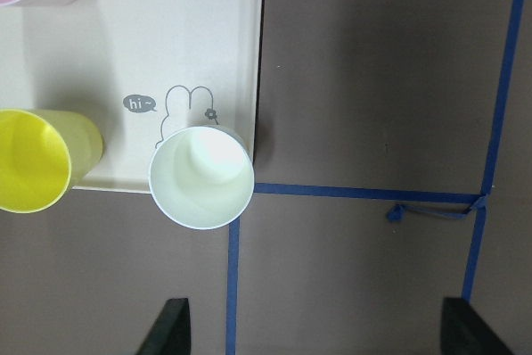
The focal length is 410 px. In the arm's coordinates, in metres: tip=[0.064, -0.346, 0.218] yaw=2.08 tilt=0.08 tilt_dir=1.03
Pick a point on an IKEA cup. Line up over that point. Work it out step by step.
IKEA cup: pixel (200, 169)
Where the gripper would land: (291, 173)
Error right in the picture ~ -0.084 m
Error up in the picture ~ 0.006 m
Picture right, in the arm's axes = (cos(yaw), sin(yaw)) = (cos(2.08), sin(2.08)) = (-0.487, 0.873)
Picture up, in the arm's axes = (-sin(yaw), cos(yaw)) = (-0.873, -0.487)
Move = error right * picture right + error up * picture up = -0.084 * (-0.487, 0.873) + 0.006 * (-0.873, -0.487) = (0.036, -0.076) m
Goal = tip + move = (0.064, -0.346) + (0.036, -0.076) = (0.100, -0.422) m
Distance to move = sqrt(0.036**2 + (-0.076)**2) = 0.084 m
Lined up already (within 0.02 m)? 0.084 >= 0.02, so no
